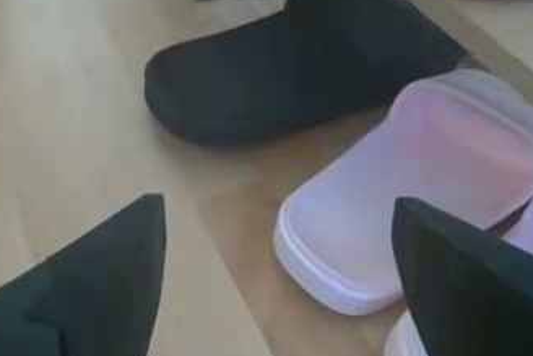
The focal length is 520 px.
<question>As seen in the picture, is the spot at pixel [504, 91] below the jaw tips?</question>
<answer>no</answer>
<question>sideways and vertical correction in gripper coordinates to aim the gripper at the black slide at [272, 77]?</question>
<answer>0.014 meters right, 0.034 meters down</answer>
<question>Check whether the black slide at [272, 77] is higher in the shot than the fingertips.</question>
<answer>yes</answer>
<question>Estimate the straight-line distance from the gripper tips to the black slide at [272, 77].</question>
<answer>0.262 meters</answer>
